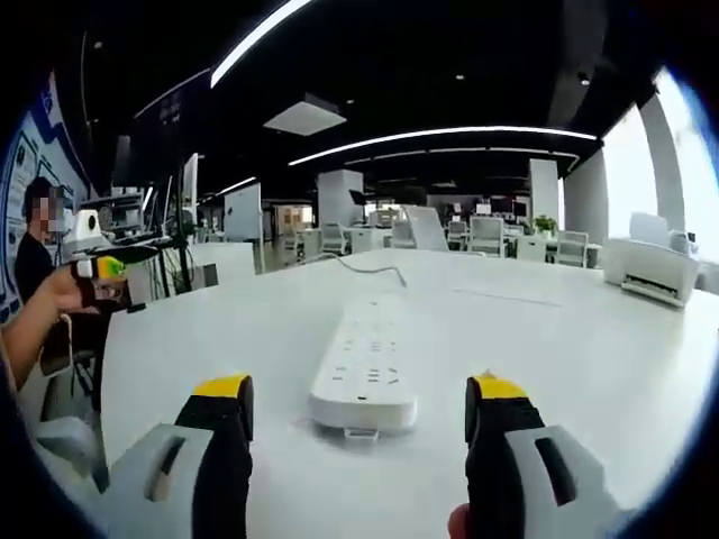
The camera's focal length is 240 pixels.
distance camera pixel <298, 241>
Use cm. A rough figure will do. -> Close to 472 cm.
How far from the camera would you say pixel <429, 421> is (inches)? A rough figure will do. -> It's 6 in away.
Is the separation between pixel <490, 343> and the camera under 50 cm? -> yep
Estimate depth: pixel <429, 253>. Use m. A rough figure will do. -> It's 1.00 m away.
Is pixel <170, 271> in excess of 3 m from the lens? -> nope
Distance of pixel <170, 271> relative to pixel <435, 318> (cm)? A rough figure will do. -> About 187 cm apart.
